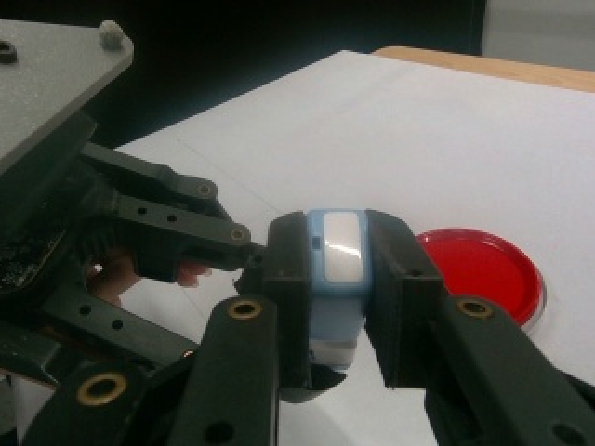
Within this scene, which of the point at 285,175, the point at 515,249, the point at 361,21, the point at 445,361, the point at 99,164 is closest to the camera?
the point at 445,361

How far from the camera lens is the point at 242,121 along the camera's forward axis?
0.462 meters

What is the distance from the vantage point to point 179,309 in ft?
0.833

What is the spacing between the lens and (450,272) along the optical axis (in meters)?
0.219

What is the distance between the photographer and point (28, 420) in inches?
8.33

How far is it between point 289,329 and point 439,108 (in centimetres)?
37.6

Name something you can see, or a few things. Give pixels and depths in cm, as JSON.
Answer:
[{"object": "small blue-and-white block", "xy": [337, 246], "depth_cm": 9.1}]

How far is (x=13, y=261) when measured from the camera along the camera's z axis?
4.37 inches

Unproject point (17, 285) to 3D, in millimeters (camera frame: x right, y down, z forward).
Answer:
(-75, 17, 108)

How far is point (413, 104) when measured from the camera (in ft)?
1.360

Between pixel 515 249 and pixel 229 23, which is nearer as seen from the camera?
pixel 515 249

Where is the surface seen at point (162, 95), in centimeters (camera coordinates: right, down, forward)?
(-20.5, -19.4, 61.4)

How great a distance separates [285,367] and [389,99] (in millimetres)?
406

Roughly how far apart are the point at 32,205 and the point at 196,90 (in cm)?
60.5

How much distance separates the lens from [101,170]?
0.139 meters

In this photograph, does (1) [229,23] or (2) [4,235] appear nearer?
(2) [4,235]

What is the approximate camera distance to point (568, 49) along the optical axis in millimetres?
1410

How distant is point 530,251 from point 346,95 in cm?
29.1
